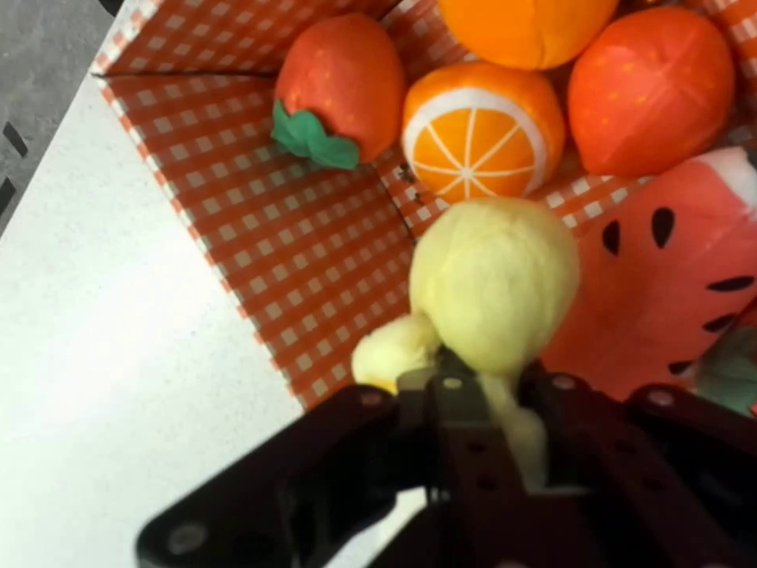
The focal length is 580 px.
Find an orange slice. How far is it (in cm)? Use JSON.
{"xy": [481, 134], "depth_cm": 18.6}
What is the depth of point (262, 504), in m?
0.091
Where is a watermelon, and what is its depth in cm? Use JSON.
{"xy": [686, 260], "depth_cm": 16.4}
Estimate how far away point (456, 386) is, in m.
0.126
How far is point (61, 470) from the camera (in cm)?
46.9
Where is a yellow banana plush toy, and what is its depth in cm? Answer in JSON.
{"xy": [493, 279], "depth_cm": 14.1}
